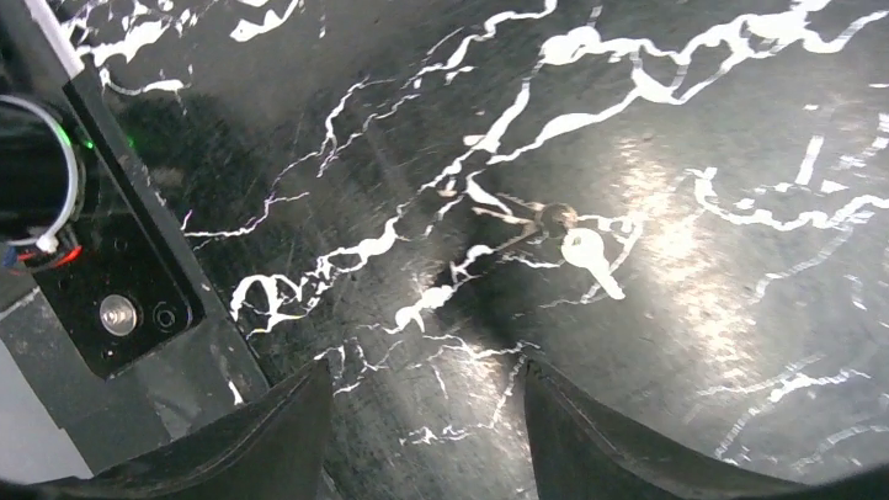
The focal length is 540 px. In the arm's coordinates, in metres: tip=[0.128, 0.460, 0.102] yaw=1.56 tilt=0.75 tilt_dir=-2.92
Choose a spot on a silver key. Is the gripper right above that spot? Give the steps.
Silver key: pixel (590, 261)
Going straight down, the gripper lands at: (466, 318)
Offset right in the picture ~ 0.051 m
Offset up in the picture ~ 0.025 m
Picture right, in the arm's axes = (cos(yaw), sin(yaw)) = (cos(1.56), sin(1.56)) = (0.011, 1.000)
Picture up, in the arm's axes = (-sin(yaw), cos(yaw)) = (-1.000, 0.011)
Move = offset right * picture right + offset up * picture up = 0.051 * (0.011, 1.000) + 0.025 * (-1.000, 0.011) = (-0.024, 0.051) m
Goal = tip + move = (0.128, 0.460) + (-0.024, 0.051) = (0.104, 0.511) m
Distance to move = sqrt((-0.024)**2 + 0.051**2) = 0.056 m
Lined up (within 0.02 m)? 0.056 >= 0.02, so no
